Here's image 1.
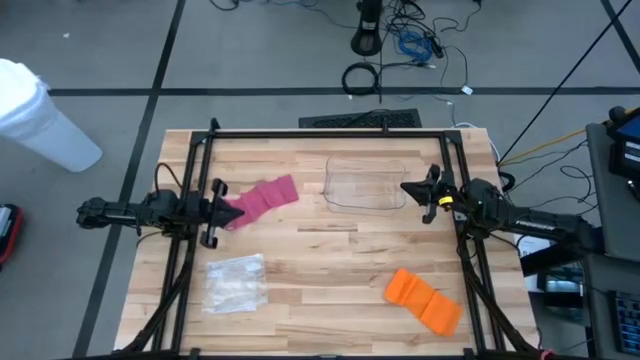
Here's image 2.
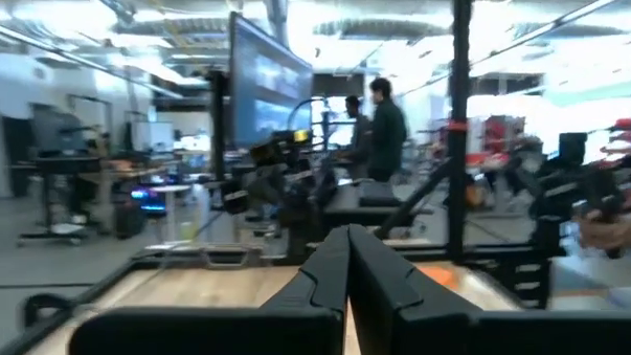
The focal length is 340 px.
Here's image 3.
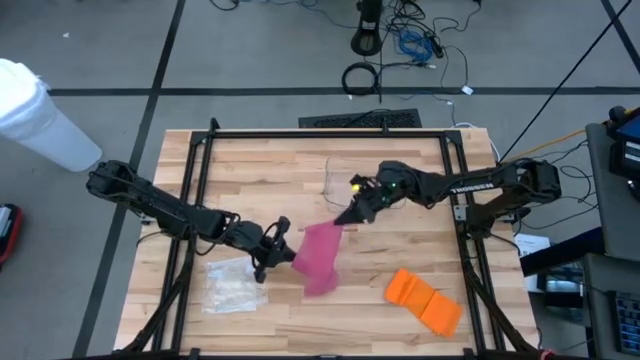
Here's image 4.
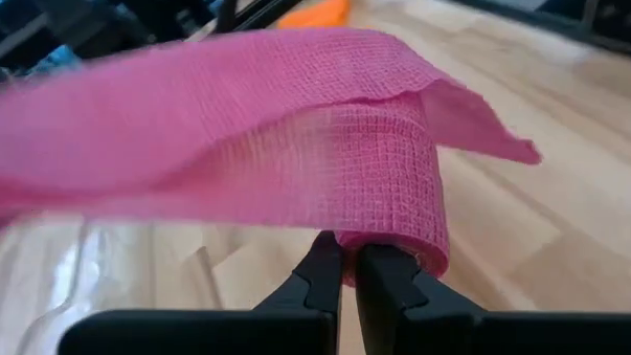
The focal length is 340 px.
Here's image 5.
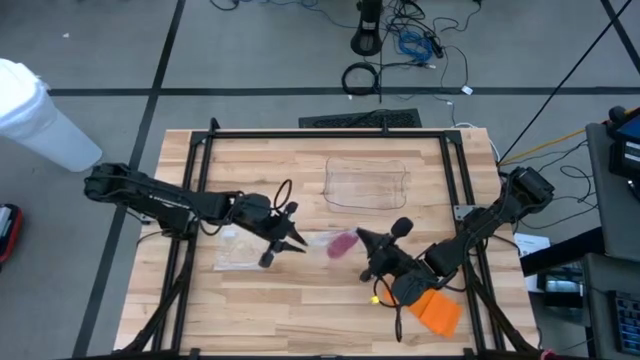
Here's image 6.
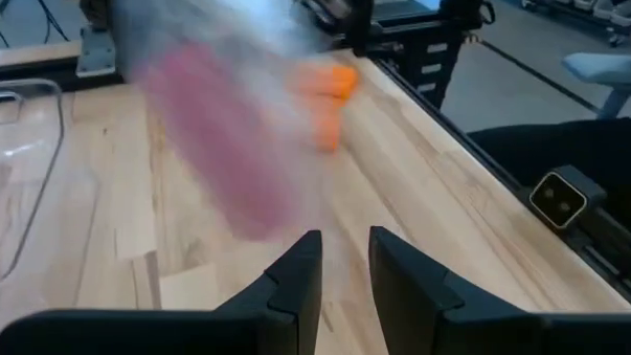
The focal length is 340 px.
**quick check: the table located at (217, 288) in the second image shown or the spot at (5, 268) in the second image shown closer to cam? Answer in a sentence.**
It's the table located at (217, 288) in the second image shown.

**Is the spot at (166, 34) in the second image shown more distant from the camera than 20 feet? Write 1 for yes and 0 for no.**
0

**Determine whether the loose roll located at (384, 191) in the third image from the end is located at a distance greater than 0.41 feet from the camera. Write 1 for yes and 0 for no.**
0

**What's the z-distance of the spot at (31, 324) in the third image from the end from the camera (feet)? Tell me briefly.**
Depth: 1.2 feet.

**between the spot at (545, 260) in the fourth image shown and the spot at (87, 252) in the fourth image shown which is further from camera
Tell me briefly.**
Farther: the spot at (87, 252) in the fourth image shown

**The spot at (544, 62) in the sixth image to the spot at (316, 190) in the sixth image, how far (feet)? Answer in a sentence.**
My estimate is 9.0 feet.

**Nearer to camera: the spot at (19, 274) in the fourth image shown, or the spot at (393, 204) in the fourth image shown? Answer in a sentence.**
That's the spot at (393, 204) in the fourth image shown.

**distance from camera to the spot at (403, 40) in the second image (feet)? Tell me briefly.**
Depth: 15.7 feet.

